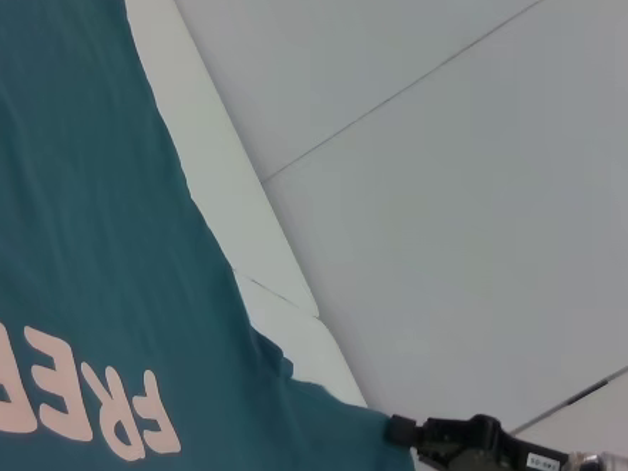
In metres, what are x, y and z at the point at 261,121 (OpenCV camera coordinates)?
(-0.063, -0.135, 1.023)

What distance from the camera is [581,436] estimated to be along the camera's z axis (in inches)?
32.17

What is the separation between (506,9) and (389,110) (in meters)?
0.169

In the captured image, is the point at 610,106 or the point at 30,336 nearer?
the point at 30,336

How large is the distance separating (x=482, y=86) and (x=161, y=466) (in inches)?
25.29

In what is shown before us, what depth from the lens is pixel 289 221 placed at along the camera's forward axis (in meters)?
0.979

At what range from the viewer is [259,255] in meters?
0.823

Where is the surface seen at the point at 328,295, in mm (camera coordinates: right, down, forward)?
(15, 65, 940)

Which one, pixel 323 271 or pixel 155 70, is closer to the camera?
pixel 155 70

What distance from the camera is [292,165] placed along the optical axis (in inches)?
39.27

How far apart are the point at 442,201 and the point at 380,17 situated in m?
0.239

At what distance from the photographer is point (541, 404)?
32.93 inches

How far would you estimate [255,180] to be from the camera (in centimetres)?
97.3

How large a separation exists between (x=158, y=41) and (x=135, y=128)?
0.869ft

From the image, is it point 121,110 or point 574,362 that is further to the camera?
point 574,362

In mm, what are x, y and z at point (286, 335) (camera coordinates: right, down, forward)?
(-24, 87, 759)

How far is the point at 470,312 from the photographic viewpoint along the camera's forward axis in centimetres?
88.5

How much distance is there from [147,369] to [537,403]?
0.485 metres

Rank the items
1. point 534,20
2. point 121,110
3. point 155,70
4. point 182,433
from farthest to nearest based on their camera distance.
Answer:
point 534,20 > point 155,70 > point 121,110 > point 182,433

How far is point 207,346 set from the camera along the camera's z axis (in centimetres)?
56.3

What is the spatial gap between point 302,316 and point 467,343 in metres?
0.170

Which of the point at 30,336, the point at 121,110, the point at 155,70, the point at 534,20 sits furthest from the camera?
the point at 534,20

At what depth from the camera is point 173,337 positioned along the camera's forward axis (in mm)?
522
